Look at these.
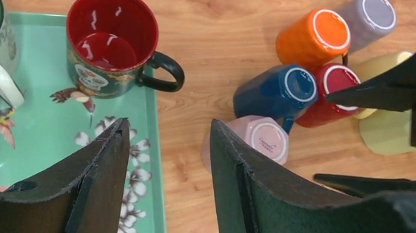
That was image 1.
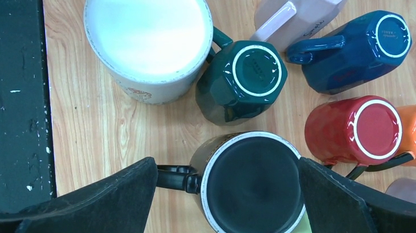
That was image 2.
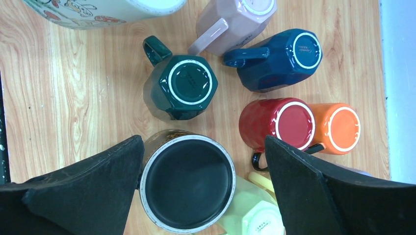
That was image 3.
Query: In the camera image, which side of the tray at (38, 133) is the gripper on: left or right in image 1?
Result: right
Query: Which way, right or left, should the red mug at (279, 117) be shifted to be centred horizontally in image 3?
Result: left
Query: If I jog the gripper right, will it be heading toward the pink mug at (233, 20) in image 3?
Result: yes
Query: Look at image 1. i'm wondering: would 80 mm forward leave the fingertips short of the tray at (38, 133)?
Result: yes
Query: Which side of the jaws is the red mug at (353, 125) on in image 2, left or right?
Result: right
